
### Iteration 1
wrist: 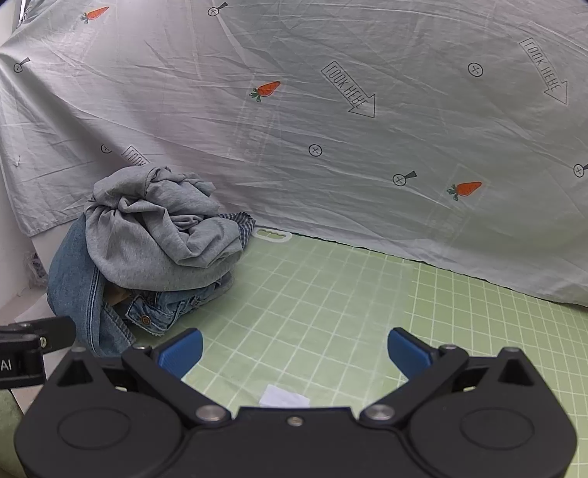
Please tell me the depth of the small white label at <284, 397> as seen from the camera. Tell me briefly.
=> 32.1cm or so.
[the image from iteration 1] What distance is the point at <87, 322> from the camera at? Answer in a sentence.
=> That's 31.4cm.

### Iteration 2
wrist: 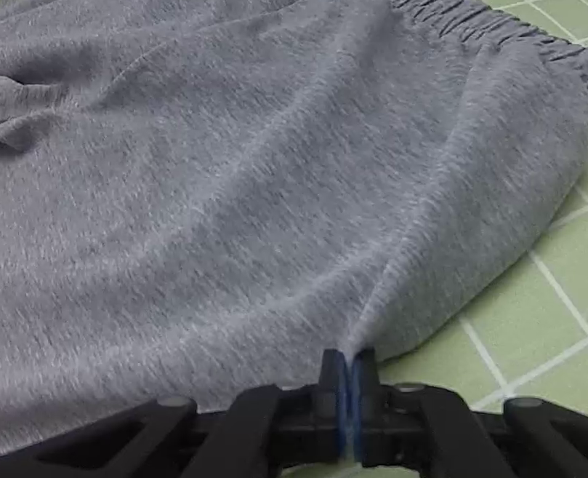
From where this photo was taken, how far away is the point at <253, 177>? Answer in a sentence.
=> It's 21.0cm away.
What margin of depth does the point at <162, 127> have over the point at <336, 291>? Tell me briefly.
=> 7.9cm.
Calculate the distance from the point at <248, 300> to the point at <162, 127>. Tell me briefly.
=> ~11.0cm

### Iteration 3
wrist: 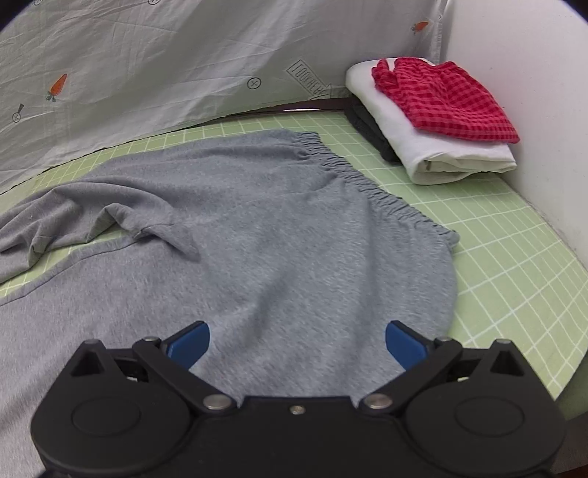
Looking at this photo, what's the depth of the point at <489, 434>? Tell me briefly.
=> About 3.8cm from the camera.
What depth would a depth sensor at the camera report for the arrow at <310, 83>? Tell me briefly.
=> Maybe 50.3cm.
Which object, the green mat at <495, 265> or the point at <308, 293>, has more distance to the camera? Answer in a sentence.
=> The green mat at <495, 265> is the more distant one.
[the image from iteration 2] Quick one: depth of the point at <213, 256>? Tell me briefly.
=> Estimated at 18.4cm.
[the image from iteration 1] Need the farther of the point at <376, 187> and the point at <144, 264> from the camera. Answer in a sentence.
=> The point at <376, 187> sits farther back.

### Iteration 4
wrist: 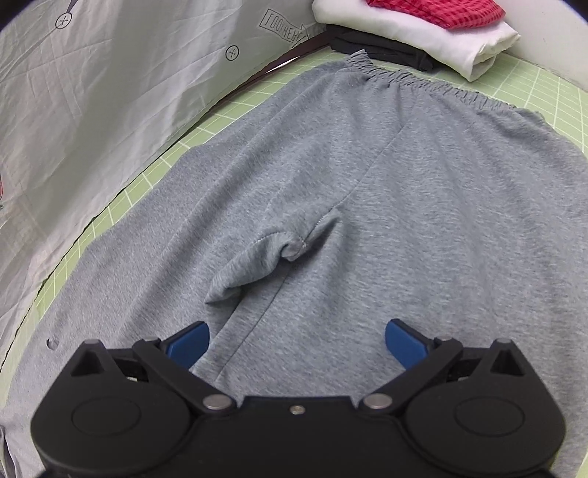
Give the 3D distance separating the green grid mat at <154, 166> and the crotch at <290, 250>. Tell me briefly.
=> Just about 32.3cm.
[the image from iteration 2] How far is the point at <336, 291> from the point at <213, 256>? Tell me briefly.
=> Roughly 4.5cm in a straight line.
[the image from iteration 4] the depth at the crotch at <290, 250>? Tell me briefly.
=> 16.8cm.
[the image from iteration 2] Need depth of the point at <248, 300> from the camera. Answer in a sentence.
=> The point at <248, 300> sits about 17.6cm away.
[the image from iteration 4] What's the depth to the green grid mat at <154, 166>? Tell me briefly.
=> 36.3cm, roughly.
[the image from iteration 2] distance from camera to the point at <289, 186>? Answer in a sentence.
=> I'd say 20.9cm.
